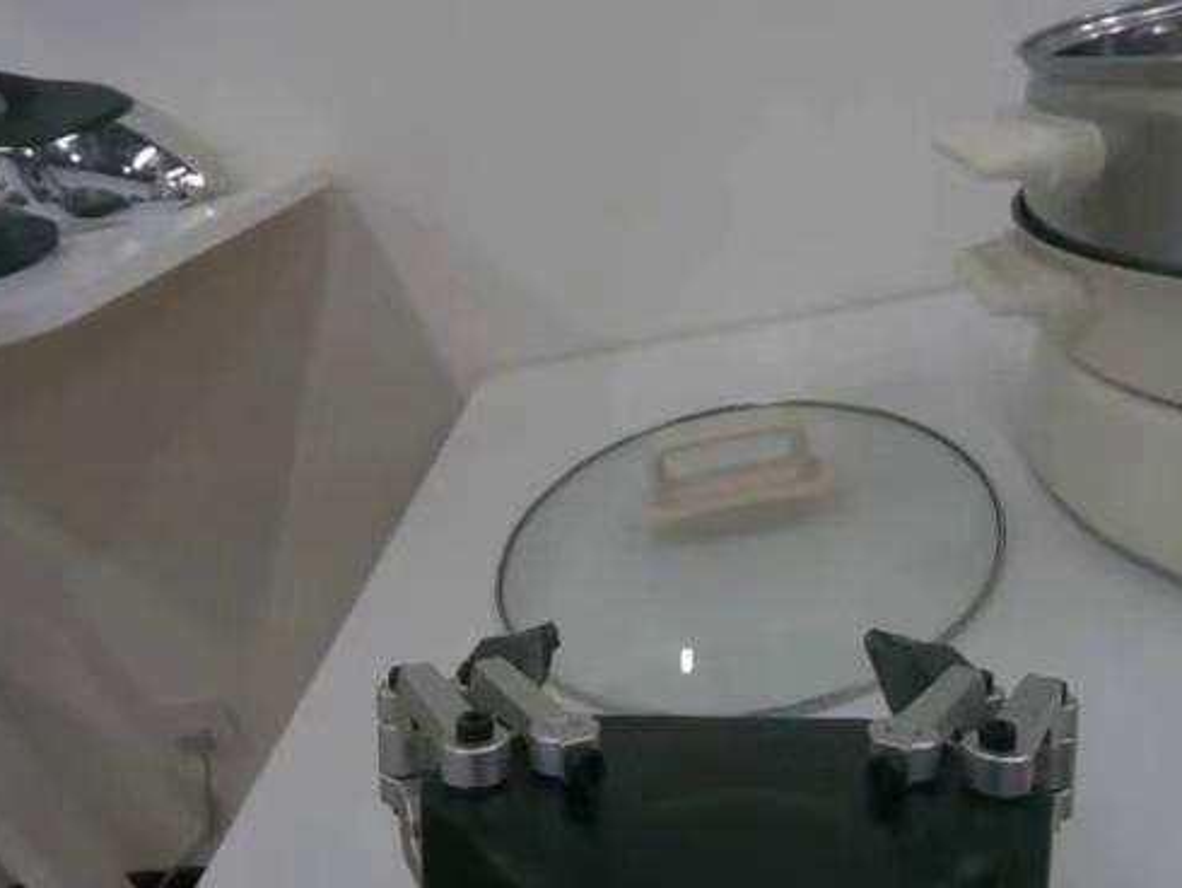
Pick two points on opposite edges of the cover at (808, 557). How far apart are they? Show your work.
True span ~ 27.3 cm
Edge pixels: (502, 557), (1002, 557)
Apparent span = 1002 - 502 = 500 px
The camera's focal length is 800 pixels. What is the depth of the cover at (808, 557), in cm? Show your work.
Depth = focal length * true span / apparent span = 800 * 27.3 / 500 = 43.7 cm
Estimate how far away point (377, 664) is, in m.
0.404
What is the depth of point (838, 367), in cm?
61.2
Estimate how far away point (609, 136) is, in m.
0.642
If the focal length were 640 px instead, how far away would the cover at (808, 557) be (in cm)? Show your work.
Depth = focal length * true span / apparent span = 640 * 27.3 / 500 = 34.9 cm
